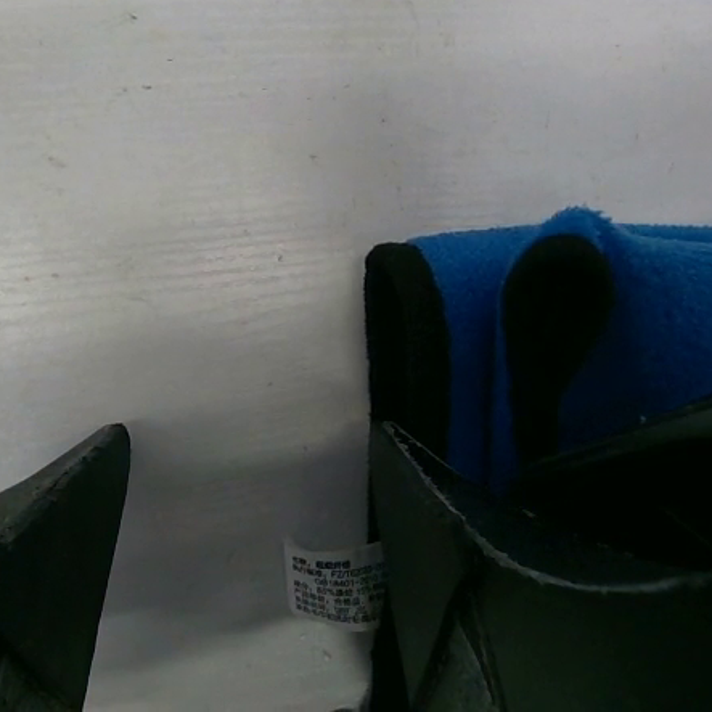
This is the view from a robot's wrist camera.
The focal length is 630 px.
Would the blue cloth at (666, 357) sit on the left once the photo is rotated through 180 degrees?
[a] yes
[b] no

a

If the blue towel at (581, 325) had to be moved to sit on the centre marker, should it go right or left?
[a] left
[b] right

a

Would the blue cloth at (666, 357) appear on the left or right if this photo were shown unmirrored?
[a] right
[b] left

a

